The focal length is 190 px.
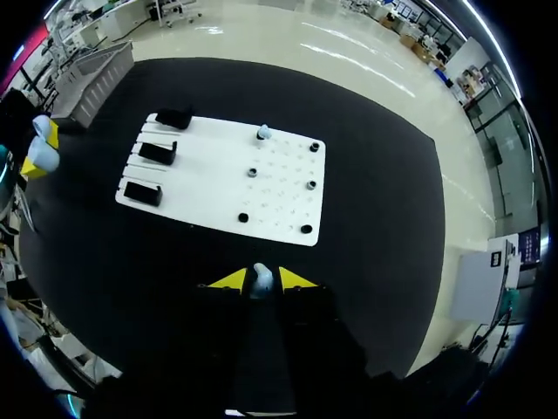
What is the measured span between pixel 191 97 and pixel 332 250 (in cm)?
33.5

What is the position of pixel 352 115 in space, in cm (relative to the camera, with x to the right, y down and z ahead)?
(16.2, -17.0, 30.0)

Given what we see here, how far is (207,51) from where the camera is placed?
291mm

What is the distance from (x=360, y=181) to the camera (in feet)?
0.877

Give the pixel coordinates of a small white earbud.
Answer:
(260,275)

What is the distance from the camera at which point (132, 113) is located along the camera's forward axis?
24.3 cm

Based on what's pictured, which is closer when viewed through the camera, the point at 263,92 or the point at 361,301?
the point at 361,301

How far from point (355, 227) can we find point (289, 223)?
0.102 metres

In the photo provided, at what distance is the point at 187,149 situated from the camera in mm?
236

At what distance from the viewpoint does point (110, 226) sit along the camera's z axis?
0.199 m

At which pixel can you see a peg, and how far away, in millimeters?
(261, 133), 225 millimeters

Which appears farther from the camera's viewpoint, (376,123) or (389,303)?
(376,123)

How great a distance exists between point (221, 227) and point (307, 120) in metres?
0.214

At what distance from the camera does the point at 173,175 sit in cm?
22.6

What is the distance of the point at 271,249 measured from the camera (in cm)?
22.7

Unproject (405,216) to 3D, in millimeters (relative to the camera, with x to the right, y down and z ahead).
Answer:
(250, 24, 268)

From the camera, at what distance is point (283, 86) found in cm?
29.3

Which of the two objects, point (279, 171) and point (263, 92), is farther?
point (263, 92)

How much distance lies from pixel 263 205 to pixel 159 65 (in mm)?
412
